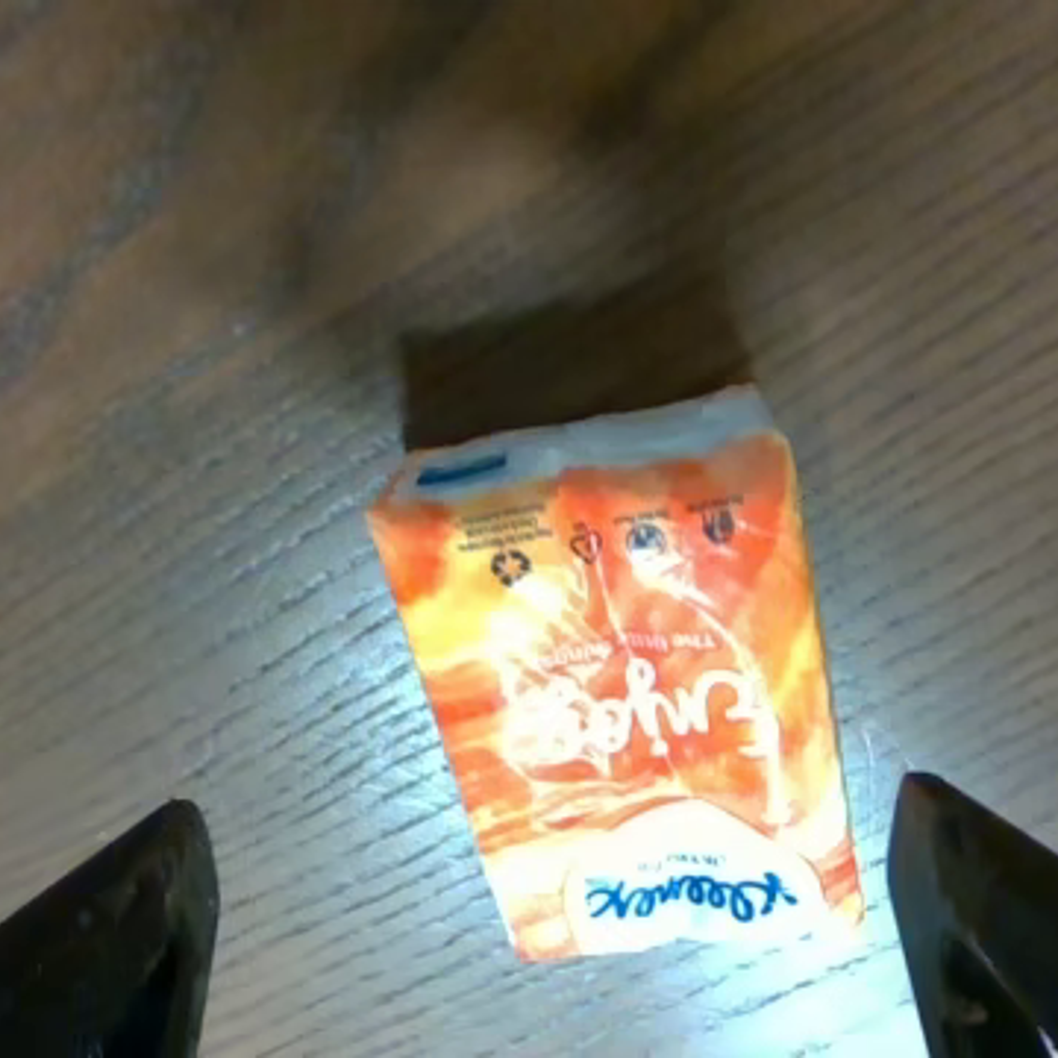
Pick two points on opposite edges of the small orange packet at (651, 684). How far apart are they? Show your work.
True size ~ 4.7 cm
Edge pixels: (440, 726), (820, 651)
Size in the image = sqrt((820 - 440)**2 + (726 - 651)**2) = 387 px
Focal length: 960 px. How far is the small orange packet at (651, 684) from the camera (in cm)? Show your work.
Distance from the camera = focal length * true size / size in the image = 960 * 4.7 / 387 = 11.7 cm
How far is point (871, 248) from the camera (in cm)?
12.4
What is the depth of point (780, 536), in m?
0.106
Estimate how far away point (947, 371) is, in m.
0.130
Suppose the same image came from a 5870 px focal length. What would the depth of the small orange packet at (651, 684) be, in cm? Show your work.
Distance from the camera = focal length * true size / size in the image = 5870 * 4.7 / 387 = 71.3 cm
